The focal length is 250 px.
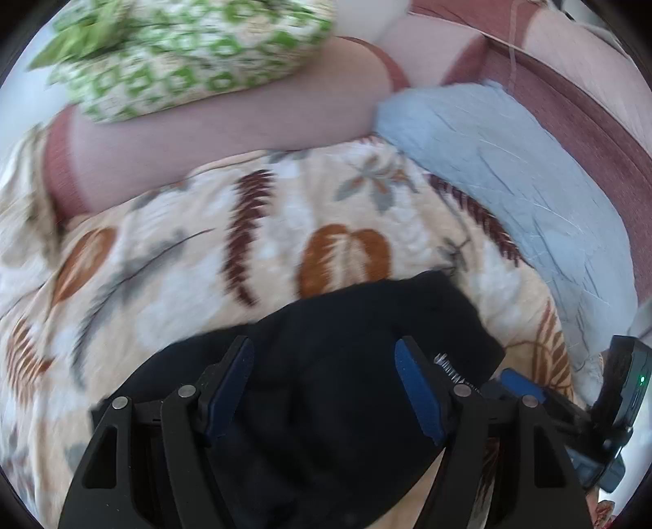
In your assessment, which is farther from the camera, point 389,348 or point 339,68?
point 339,68

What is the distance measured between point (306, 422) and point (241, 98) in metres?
0.429

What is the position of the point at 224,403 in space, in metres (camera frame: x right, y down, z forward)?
(-0.032, 0.041, 0.067)

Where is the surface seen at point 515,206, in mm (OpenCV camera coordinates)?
(260, -93, 261)

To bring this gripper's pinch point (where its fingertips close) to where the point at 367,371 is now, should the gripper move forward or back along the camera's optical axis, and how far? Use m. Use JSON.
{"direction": "forward", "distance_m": 0.058}

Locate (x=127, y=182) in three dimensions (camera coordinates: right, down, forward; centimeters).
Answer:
(-32.3, -14.9, 29.5)

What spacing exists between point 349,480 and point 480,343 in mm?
168

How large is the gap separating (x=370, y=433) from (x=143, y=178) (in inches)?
17.97

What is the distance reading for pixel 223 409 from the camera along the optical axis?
6.5cm

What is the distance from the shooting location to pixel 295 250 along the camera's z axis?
0.273m

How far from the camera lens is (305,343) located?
20.4cm

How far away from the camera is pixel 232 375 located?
77 millimetres

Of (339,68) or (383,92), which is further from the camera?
(383,92)

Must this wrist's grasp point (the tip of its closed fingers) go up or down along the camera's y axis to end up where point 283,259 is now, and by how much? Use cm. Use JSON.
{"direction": "up", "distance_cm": 5.0}

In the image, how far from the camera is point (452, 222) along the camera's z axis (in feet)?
1.052

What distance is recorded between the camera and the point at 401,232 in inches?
12.15

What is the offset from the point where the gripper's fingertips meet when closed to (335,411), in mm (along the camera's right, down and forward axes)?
(8, 70, 40)

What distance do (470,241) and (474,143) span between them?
0.530 feet

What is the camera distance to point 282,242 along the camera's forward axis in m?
0.277

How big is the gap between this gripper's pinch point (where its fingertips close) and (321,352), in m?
0.077

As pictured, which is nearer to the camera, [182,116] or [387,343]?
[387,343]

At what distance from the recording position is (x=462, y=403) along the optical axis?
64mm

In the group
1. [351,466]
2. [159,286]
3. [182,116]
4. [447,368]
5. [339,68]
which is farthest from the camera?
[339,68]

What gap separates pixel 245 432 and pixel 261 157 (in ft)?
1.288

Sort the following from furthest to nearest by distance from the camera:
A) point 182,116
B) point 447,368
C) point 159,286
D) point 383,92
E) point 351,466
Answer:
point 383,92
point 182,116
point 159,286
point 447,368
point 351,466

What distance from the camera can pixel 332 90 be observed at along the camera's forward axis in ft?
1.201

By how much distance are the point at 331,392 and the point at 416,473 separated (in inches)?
3.90
